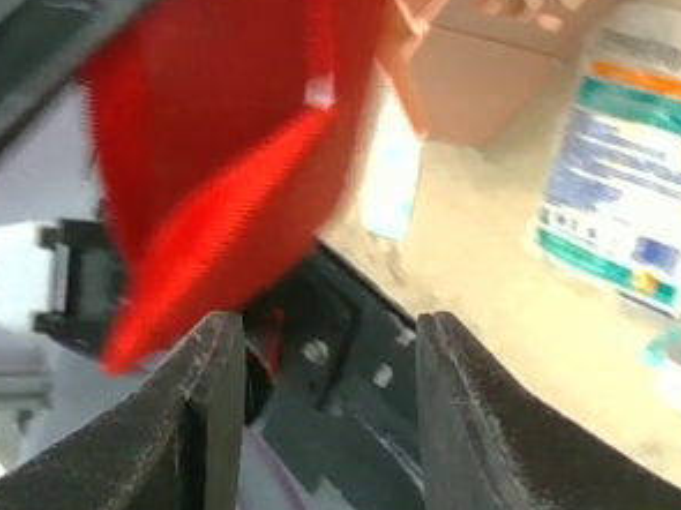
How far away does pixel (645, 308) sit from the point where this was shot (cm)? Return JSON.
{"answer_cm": 43}

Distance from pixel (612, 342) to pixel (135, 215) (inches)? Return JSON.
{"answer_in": 10}

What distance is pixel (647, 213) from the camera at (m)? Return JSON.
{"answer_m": 0.42}

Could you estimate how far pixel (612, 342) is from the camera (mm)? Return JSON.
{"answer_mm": 446}

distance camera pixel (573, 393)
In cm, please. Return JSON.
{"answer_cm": 46}

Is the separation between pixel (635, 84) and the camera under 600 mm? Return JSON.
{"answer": true}

